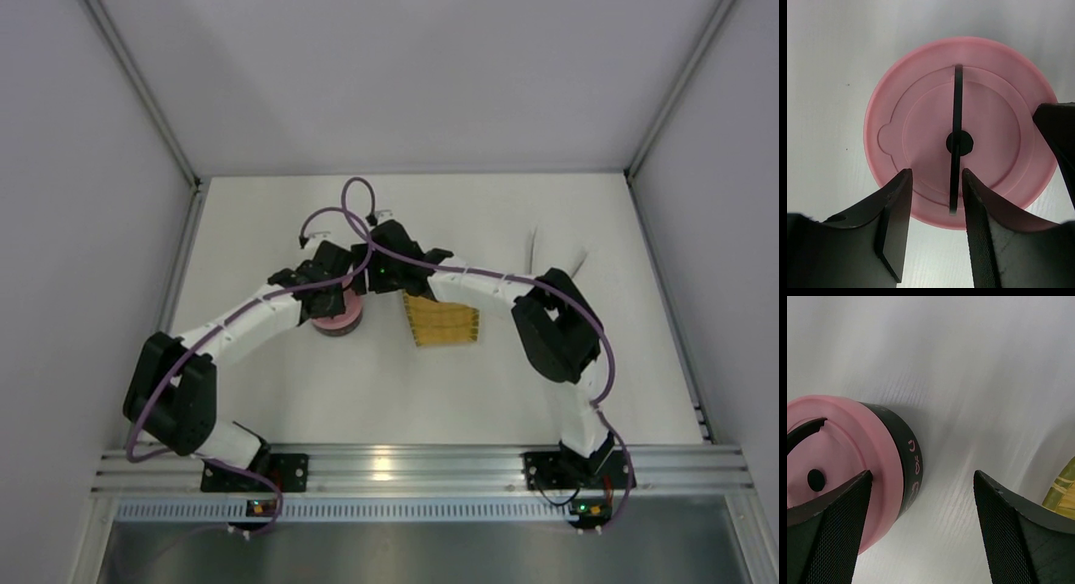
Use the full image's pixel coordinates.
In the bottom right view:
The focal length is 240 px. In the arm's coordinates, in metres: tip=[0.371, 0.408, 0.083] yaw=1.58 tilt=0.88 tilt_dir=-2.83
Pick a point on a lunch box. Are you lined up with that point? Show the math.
Lunch box: pixel (910, 457)
Spot straight below the gripper: (946, 461)
Gap right in the picture ≈ -0.021 m
Gap up in the picture ≈ 0.007 m
Picture right, in the arm's axes = (cos(yaw), sin(yaw)) = (cos(1.58), sin(1.58)) = (-0.009, 1.000)
Picture up, in the arm's axes = (-sin(yaw), cos(yaw)) = (-1.000, -0.009)
Move = gap right * picture right + gap up * picture up = -0.021 * (-0.009, 1.000) + 0.007 * (-1.000, -0.009) = (-0.007, -0.021) m
New position = tip + move = (0.371, 0.408) + (-0.007, -0.021) = (0.364, 0.387) m
Distance to move = sqrt((-0.007)^2 + (-0.021)^2) = 0.022 m
Lined up (within 0.02 m)? 0.022 >= 0.02, so no
